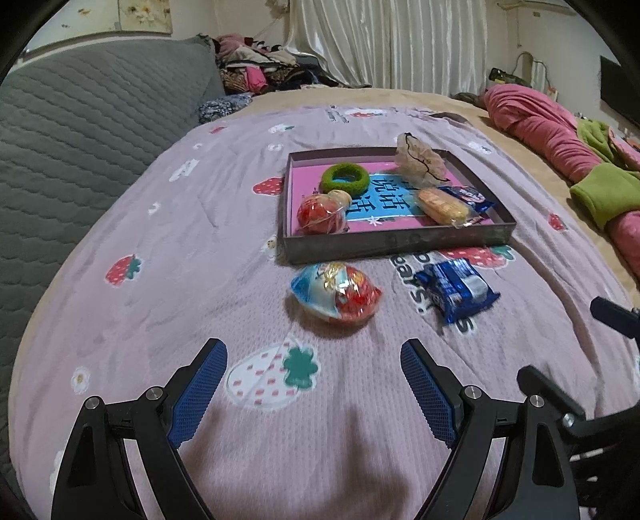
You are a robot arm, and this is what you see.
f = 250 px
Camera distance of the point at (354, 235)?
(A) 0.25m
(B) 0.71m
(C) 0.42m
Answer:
(A)
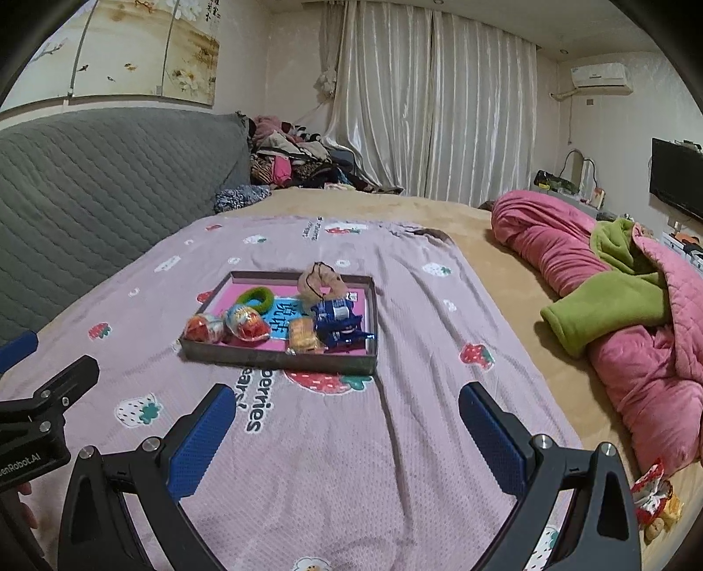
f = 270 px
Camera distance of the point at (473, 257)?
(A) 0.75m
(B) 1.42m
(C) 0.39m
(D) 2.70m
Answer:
(A)
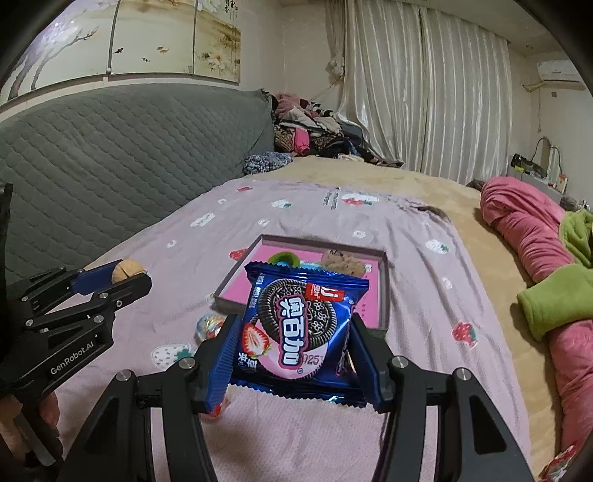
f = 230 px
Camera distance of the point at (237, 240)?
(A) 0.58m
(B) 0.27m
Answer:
(A)
